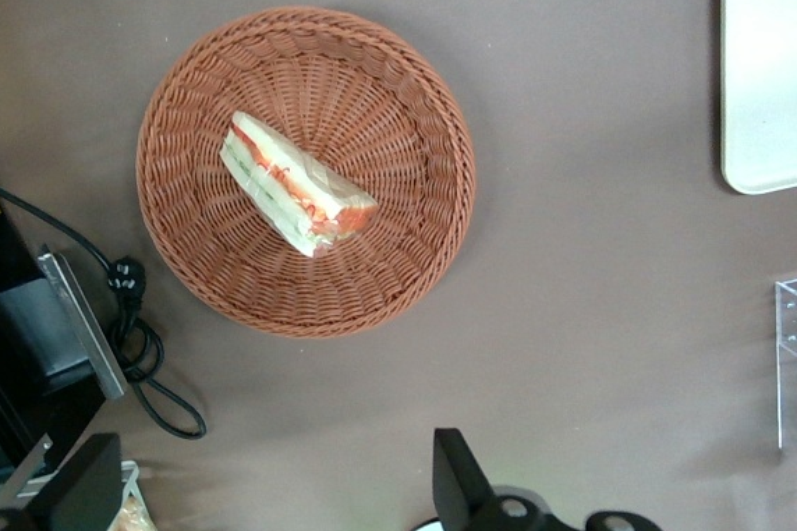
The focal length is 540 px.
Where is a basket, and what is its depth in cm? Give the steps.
Pixel: (191, 252)
Edge pixels: (186, 53), (425, 293)
Size in the image = √((425 − 186)² + (293 − 53)²) = 339 px
Physical size ≈ 28.9 cm
Depth = focal length × physical size / size in the image = 540 × 28.9 / 339 = 46.0 cm
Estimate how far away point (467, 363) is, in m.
0.59
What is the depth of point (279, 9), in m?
0.42
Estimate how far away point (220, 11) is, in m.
0.47
